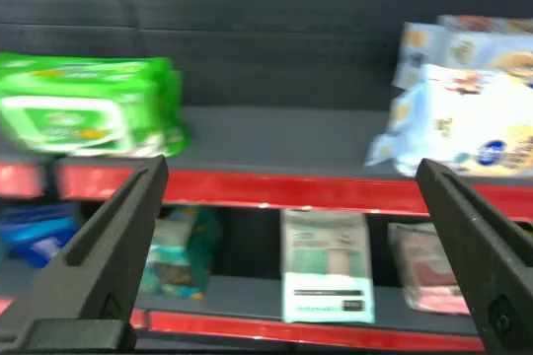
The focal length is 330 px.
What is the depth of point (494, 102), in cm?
29.1
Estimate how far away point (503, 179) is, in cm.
34.3
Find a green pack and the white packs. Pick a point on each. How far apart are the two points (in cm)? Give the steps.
Green pack: at (84, 94), depth ≈ 32.5 cm
White packs: at (493, 108), depth ≈ 28.9 cm
Gap in the image plane ≈ 38.7 cm
Depth gap = 32.5 − 28.9 = 3.6 cm
Distance = √(gap in the image plane² + depth gap²) = √(38.7² + 3.6²) = 38.9 cm
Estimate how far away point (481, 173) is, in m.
0.336
